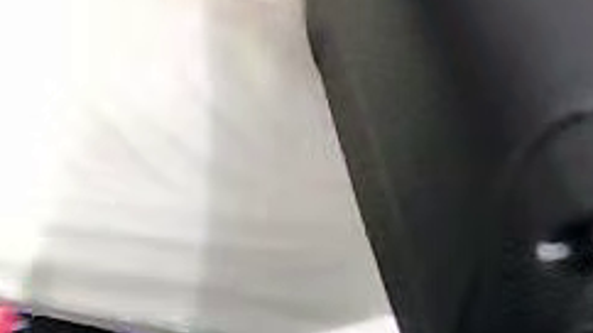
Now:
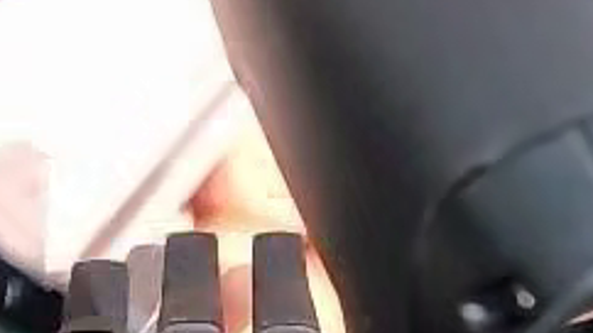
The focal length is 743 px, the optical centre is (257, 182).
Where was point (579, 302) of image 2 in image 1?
on the gripper
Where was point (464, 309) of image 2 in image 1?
on the gripper
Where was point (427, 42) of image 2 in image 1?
moved
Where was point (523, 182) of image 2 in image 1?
moved
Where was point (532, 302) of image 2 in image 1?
on the gripper
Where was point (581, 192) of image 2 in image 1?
moved
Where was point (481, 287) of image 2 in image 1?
on the gripper
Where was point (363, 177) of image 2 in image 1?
on the gripper
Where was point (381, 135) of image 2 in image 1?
on the gripper
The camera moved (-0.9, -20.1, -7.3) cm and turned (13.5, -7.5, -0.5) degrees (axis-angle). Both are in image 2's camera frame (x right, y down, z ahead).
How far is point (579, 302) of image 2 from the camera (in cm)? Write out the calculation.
Same point in image 1: it moves with the camera, so can't triangulate
Estimated depth ≈ 5.0 cm
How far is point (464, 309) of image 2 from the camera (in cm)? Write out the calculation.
Same point in image 1: it moves with the camera, so can't triangulate
Estimated depth ≈ 5.4 cm
